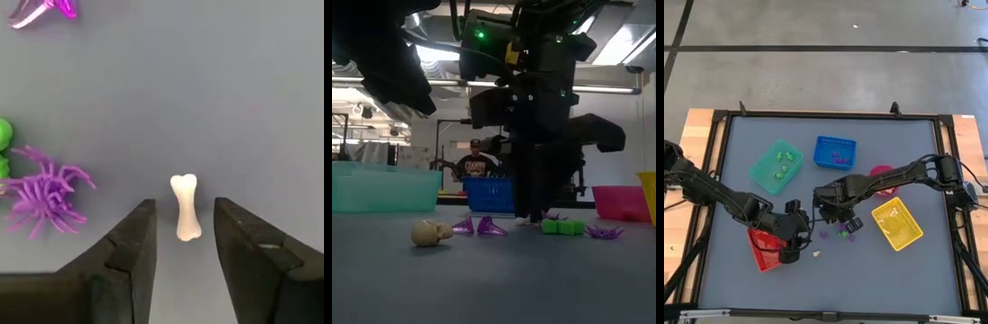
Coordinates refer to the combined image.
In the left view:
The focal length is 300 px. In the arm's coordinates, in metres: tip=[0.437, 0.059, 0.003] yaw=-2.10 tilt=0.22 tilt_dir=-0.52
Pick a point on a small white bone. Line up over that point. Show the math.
Small white bone: at (185, 206)
Going straight down, the gripper lands at: (188, 211)
Error right in the picture ≈ -0.001 m
Error up in the picture ≈ 0.003 m
Picture right, in the arm's axes = (cos(yaw), sin(yaw)) = (cos(-2.10), sin(-2.10)) = (-0.505, -0.863)
Picture up, in the arm's axes = (-sin(yaw), cos(yaw)) = (0.863, -0.505)
Move = error right * picture right + error up * picture up = -0.001 * (-0.505, -0.863) + 0.003 * (0.863, -0.505) = (0.003, -0.001) m
New position = tip + move = (0.437, 0.059) + (0.003, -0.001) = (0.440, 0.058) m
Distance to move = sqrt(0.003^2 + (-0.001)^2) = 0.003 m
Lined up before the move (within 0.02 m)? 0.003 < 0.02, so yes
